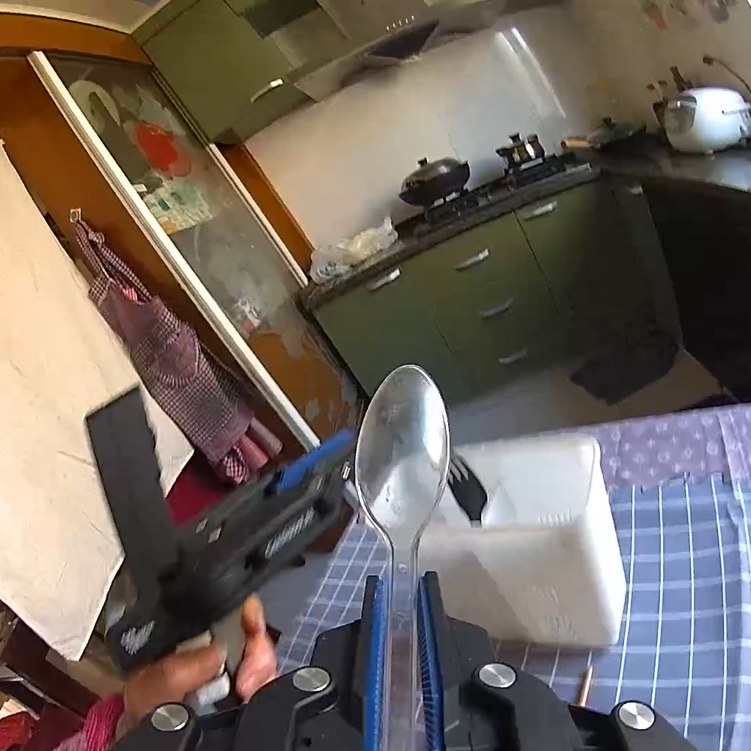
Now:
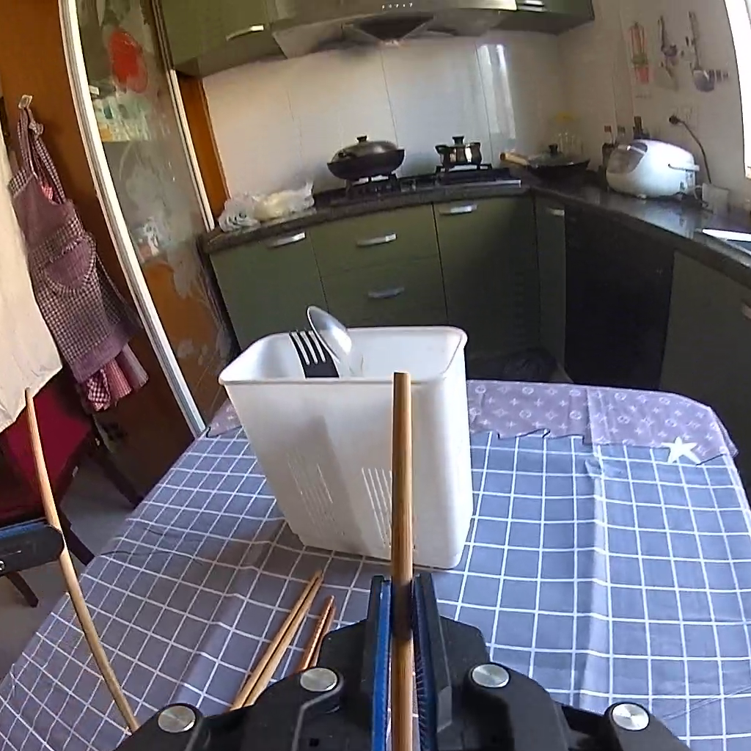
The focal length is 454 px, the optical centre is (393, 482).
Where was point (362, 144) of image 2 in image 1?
[425, 167]
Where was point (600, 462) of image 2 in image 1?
[741, 503]
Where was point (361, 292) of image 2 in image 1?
[473, 314]
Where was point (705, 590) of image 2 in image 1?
out of view
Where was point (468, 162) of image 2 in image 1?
[532, 158]
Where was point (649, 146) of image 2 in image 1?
[696, 96]
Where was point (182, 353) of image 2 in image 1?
[310, 414]
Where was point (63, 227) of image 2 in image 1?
[157, 323]
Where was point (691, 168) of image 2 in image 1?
[744, 107]
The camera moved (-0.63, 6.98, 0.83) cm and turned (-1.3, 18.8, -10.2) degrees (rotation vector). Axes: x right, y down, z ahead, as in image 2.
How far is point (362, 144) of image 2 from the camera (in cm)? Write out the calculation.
Match in image 1: (425, 167)
Lens distortion: too large to triangulate
Estimated depth ≈ 142.7 cm
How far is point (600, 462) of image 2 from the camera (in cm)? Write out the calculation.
Match in image 1: (741, 503)
Lens distortion: too large to triangulate
Estimated depth ≈ 37.3 cm
